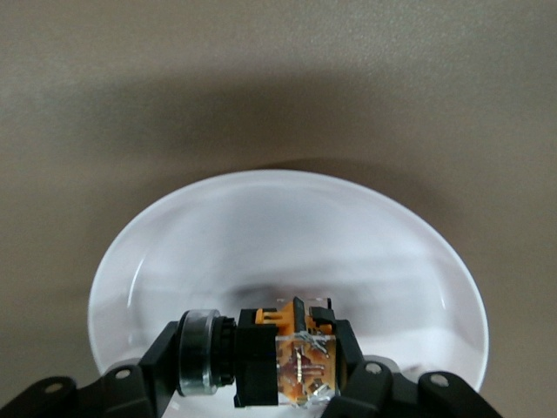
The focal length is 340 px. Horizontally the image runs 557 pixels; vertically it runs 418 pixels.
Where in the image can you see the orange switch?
(291, 362)

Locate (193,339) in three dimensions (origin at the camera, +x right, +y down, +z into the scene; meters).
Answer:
(-0.034, 0.051, 0.133)

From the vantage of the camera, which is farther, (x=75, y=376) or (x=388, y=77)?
(x=75, y=376)

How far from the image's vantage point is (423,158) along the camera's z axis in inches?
5.44

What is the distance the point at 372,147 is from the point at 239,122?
5.6 cm

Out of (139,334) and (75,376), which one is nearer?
(139,334)

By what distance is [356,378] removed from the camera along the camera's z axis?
10.6 centimetres

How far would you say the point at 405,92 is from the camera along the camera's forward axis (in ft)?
0.426

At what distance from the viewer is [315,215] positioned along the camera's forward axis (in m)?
0.145

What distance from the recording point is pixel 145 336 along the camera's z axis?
0.177 meters

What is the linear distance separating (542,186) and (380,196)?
71mm

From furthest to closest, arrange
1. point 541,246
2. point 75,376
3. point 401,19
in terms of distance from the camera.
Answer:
1. point 75,376
2. point 541,246
3. point 401,19

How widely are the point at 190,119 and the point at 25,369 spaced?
18.7 centimetres

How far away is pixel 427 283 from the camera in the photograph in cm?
15.3

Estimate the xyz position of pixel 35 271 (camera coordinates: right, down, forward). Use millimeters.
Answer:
(-129, 32, 175)

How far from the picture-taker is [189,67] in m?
0.133

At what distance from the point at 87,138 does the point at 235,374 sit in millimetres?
118

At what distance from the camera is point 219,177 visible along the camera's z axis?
0.133m
